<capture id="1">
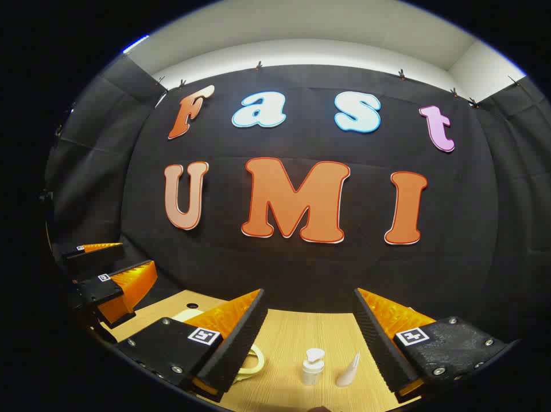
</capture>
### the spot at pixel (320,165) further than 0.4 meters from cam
Yes.

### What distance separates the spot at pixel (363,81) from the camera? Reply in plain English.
The depth is 0.578 meters.

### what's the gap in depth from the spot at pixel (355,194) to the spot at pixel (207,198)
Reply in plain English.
Just about 0.096 meters.

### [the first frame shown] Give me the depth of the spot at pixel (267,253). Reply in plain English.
Depth: 0.630 meters.

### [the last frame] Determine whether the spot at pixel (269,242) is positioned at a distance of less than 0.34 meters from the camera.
No.

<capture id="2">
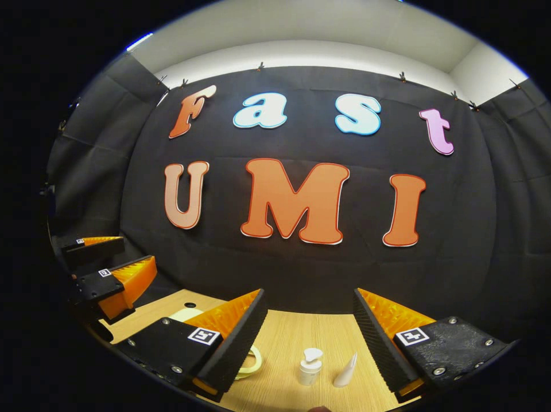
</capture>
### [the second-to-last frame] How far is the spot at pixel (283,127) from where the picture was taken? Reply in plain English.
It's 0.632 meters away.

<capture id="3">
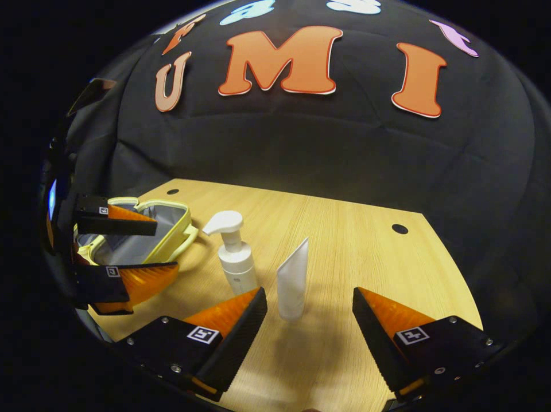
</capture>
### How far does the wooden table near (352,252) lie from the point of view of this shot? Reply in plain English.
Depth: 0.370 meters.

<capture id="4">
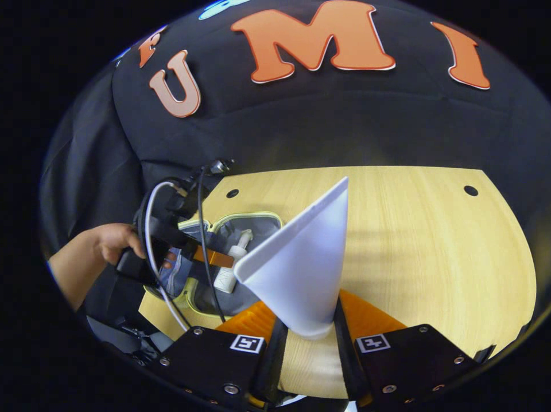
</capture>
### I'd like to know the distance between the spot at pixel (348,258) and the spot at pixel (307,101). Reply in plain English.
Just about 0.453 meters.

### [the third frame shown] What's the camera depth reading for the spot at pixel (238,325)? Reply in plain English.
Close to 0.086 meters.

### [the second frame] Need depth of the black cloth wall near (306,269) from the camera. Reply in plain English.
Depth: 0.605 meters.

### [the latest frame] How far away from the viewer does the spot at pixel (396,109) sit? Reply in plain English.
I'd say 0.338 meters.

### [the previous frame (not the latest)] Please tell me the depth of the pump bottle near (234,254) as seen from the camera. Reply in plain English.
Looks like 0.211 meters.

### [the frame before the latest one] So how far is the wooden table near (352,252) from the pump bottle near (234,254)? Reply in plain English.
Roughly 0.276 meters.

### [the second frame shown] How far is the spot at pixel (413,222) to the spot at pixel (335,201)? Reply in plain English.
~0.323 meters

